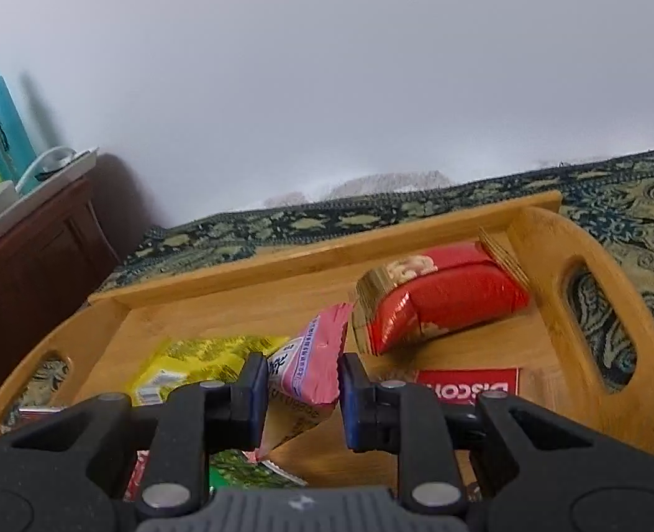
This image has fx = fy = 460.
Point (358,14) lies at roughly 0.41 m from the camera.
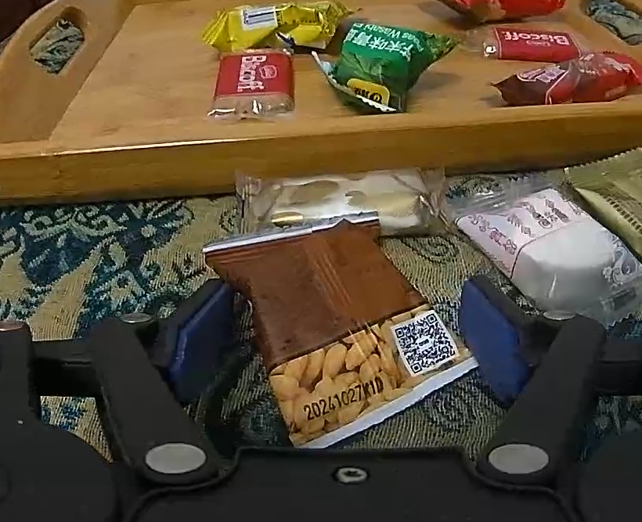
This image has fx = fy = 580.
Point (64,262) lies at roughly 0.19 m from the camera.
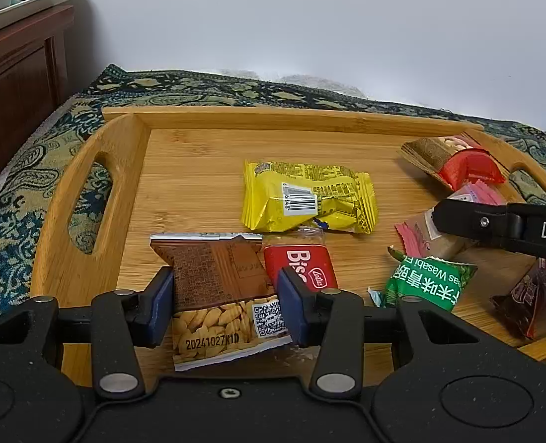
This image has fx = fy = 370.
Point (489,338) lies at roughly 0.07 m from the camera.
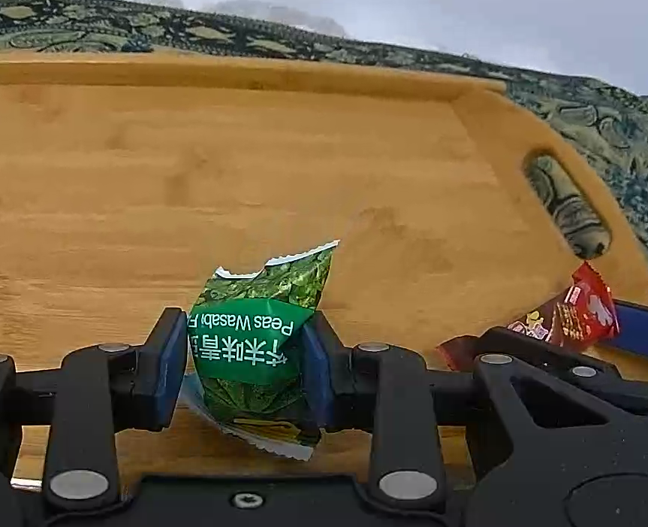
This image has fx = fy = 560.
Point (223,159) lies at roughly 0.27 m from the camera.
